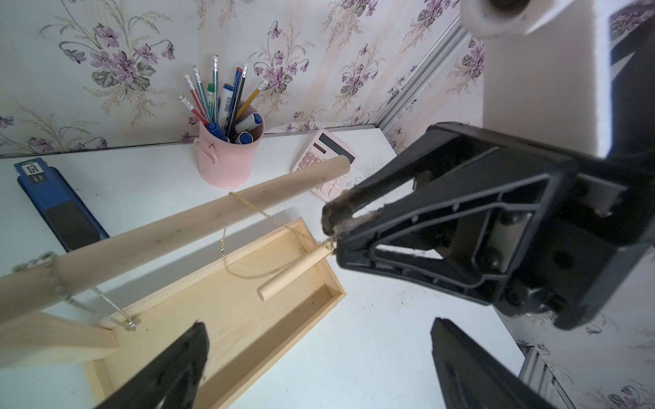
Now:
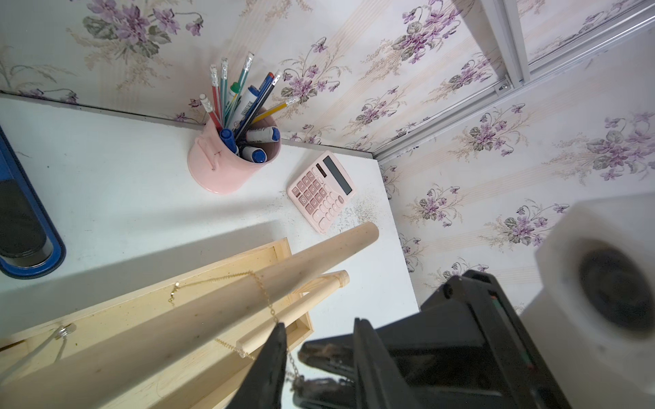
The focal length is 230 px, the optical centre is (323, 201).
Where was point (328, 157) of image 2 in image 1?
[323, 135]
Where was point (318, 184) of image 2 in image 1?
[319, 161]
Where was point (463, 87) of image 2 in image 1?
[437, 20]
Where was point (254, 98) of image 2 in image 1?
[230, 93]
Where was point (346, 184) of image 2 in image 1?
[347, 154]
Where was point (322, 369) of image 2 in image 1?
moved
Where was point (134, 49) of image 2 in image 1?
[132, 87]
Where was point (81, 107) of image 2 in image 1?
[112, 149]
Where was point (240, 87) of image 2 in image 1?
[215, 86]
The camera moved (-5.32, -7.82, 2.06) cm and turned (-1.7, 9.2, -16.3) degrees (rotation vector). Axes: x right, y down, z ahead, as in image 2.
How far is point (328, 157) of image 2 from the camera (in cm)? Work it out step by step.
In image 1: (323, 135)
Lens distortion: small
Without the rotation = (323, 135) rotated by (1.7, -9.2, 16.3) degrees = (306, 125)
Shift in y = 125 - 157 = -32 px
Pixels from centre = 125 - 201 = -76 px
Depth = (focal length × move down - pixels from centre × move ahead) / shift = (230 × (-7.82) - (-76) × 2.06) / (-32) = (-1798.6 - (-156.56)) / (-32) = -1642.04 / (-32) = 51.3 cm
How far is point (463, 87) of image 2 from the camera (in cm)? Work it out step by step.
In image 1: (437, 20)
Lens distortion: small, but non-square pixels can throw off triangulation
Depth ≈ 54.2 cm
